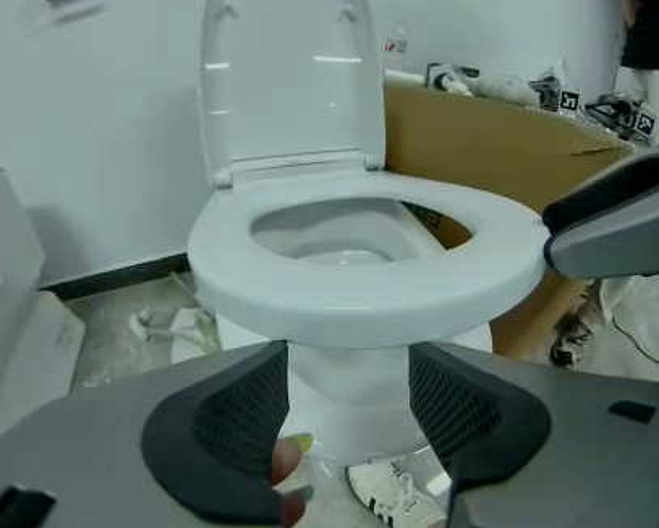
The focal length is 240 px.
### Check whether the lid at (284, 47) lies at a greater depth than point (413, 54). Write 1 for yes and 0 for no.
0

### Tell me whether point (450, 144) is closer to the camera than point (128, 159). Write 1 for yes and 0 for no.
1

### What depth would a depth sensor at the camera report for point (164, 161)? [cm] A rough figure will do.
63

### How far into the scene is point (361, 146), counting from the camera? [cm] A rough figure will do.
52

### Okay, point (462, 133) versus point (180, 62): which one's closer to the camera?
point (462, 133)

### Give the 3D distance separating point (450, 144) and the lid at (284, 47). [cm] A rough figure will do.
39

